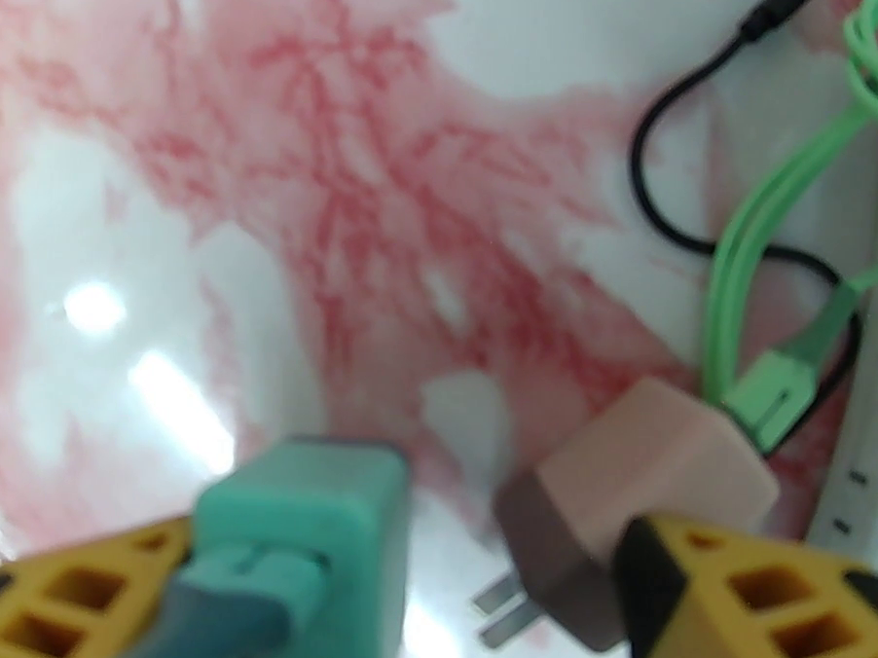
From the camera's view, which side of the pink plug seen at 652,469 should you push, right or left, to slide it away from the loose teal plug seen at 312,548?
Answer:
left
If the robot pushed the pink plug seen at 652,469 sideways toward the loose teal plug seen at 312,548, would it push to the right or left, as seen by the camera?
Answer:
left
